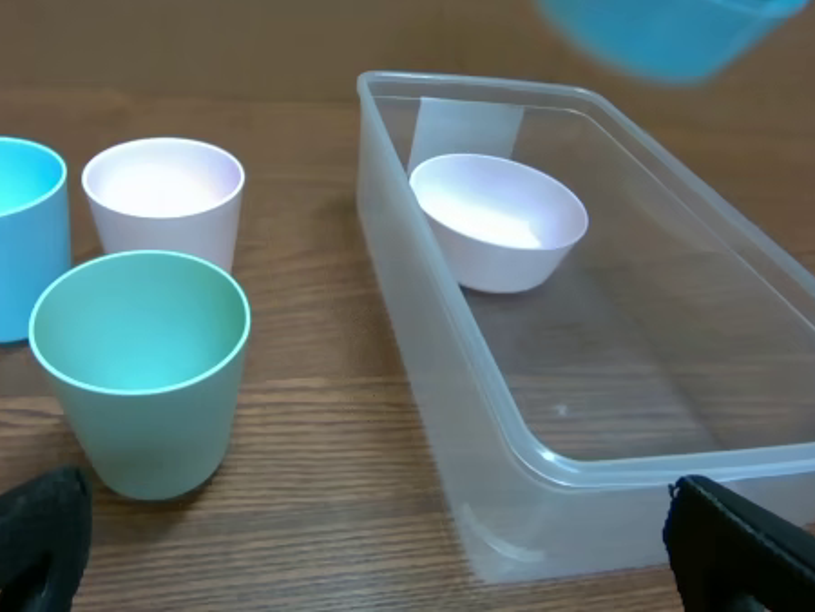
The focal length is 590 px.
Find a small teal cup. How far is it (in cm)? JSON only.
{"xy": [138, 330], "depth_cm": 26.1}
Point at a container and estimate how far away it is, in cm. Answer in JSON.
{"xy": [681, 361], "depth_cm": 35.0}
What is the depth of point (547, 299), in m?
0.399
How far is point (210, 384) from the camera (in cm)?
20.3
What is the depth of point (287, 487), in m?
0.262
